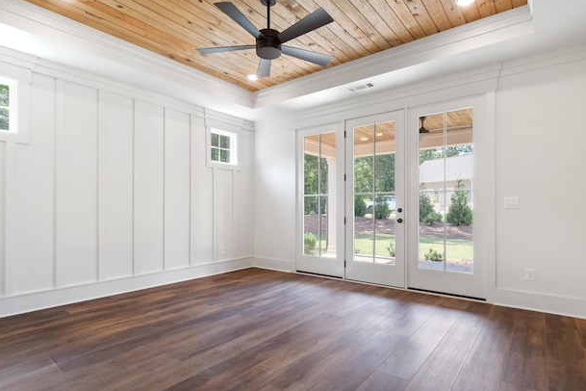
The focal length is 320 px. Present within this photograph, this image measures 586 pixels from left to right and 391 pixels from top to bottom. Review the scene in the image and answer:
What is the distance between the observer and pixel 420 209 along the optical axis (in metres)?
4.06

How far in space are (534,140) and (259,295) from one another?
11.5 ft

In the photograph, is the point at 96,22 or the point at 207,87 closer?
the point at 96,22

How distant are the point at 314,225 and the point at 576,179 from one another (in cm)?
322

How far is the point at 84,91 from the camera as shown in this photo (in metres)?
3.79

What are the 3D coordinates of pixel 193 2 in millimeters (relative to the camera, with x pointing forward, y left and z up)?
(2841, 869, 1695)

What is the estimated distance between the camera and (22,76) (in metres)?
3.33

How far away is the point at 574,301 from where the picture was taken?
3.09m

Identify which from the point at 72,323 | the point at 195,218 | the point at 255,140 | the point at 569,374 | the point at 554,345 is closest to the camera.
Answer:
the point at 569,374

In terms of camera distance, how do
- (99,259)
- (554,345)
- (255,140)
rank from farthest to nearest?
(255,140)
(99,259)
(554,345)

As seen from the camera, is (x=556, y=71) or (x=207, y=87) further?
(x=207, y=87)

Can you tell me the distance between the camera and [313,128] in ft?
17.0

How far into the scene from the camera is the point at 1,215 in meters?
3.21

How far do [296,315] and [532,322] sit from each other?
218cm

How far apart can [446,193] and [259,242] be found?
127 inches

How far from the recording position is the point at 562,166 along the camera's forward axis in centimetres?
319

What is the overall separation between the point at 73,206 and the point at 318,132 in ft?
11.2

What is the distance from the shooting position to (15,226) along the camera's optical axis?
10.8 ft

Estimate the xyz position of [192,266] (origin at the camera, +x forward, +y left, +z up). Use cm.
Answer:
(489, 151, -106)

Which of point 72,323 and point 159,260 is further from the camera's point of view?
point 159,260

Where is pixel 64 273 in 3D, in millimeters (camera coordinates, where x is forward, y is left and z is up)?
(3600, 2515, -864)

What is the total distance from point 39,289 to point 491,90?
17.5ft

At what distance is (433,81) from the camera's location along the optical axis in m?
3.93
